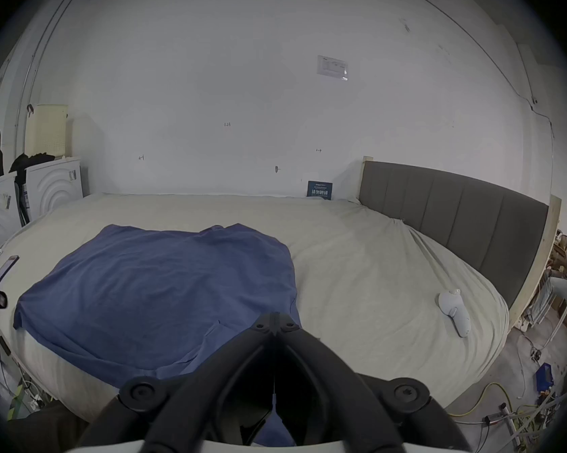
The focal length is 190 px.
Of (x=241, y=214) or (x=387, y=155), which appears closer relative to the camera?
(x=241, y=214)

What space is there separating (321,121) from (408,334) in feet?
4.153

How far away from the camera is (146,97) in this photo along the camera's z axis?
0.924 m

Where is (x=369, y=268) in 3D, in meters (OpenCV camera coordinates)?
(0.226, 0.108, 0.465)

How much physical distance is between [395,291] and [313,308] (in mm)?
209

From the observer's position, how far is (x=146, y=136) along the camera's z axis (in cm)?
103.0

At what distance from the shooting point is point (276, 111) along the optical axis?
110.6cm

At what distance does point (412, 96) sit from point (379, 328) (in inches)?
68.72

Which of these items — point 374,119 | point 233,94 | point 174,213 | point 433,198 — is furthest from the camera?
point 374,119

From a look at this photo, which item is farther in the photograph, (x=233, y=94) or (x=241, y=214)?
(x=233, y=94)

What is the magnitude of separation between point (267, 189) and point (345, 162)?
585 mm

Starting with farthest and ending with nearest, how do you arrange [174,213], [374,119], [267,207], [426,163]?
[426,163], [374,119], [267,207], [174,213]

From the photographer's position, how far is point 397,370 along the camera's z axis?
0.204 metres

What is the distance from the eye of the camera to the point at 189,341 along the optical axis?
0.711 ft

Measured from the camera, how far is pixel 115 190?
43.96 inches

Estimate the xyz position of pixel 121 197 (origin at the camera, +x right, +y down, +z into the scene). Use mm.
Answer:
(-1026, -195, 925)

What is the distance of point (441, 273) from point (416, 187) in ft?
1.395

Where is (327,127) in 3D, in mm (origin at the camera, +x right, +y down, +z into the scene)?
(305, -672, 1175)

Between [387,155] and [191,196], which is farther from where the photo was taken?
[387,155]

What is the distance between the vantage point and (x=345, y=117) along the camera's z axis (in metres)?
1.157

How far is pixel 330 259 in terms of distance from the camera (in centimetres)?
50.0

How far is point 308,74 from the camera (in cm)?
102.9

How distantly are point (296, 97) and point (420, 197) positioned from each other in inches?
37.97
